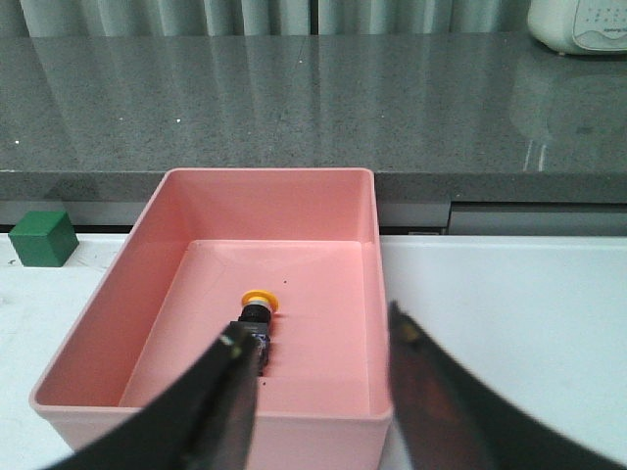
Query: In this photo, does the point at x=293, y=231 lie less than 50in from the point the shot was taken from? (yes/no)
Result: yes
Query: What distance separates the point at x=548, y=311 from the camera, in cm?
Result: 50.2
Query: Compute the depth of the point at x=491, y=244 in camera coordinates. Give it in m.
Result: 0.596
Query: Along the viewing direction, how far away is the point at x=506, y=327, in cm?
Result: 48.6
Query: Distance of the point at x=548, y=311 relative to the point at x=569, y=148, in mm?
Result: 221
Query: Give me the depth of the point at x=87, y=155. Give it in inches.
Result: 24.3
